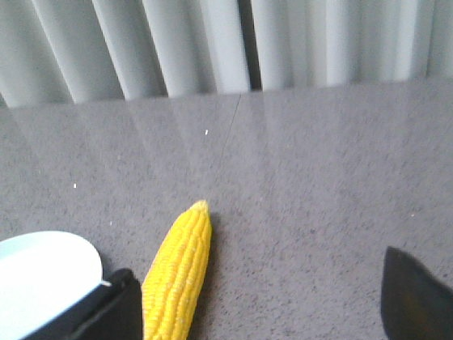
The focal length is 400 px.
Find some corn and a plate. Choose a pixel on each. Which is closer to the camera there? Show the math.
Corn: at (171, 286), depth ≈ 31.9 cm
Plate: at (51, 269), depth ≈ 41.0 cm
Compare the depths: 31.9 < 41.0
Answer: corn
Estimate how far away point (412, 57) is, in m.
0.650
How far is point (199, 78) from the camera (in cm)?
74.5
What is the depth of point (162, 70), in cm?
71.8
